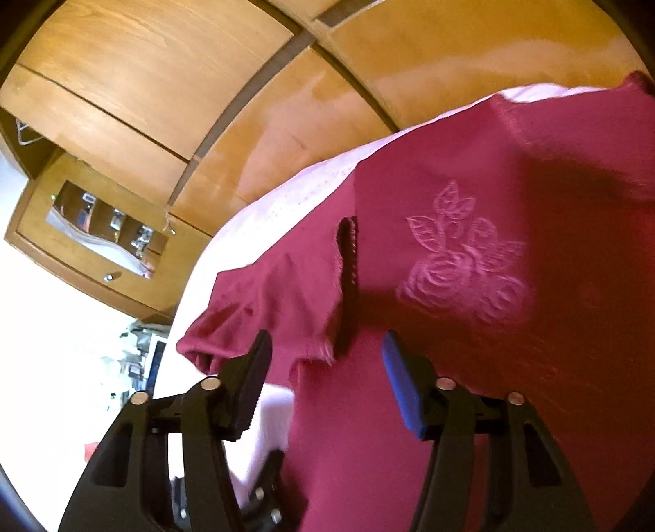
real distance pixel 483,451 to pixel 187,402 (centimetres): 10.6
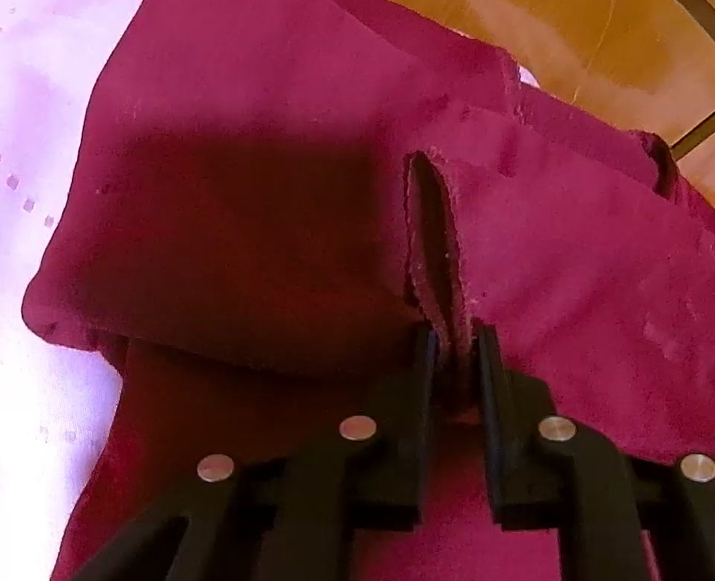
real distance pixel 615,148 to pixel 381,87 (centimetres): 17.0
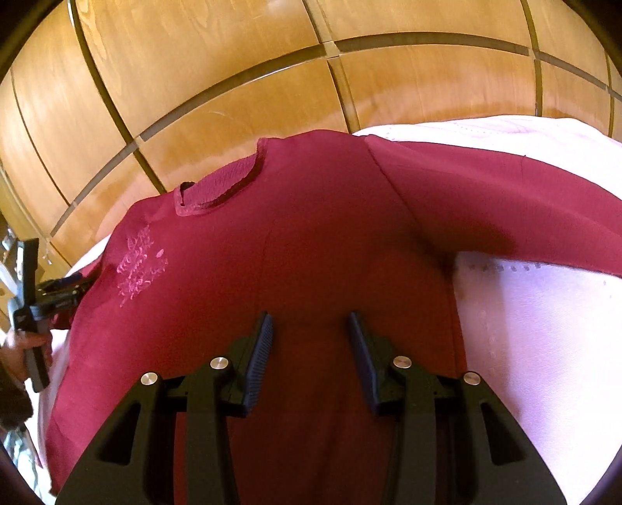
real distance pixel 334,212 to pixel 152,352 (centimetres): 16.1
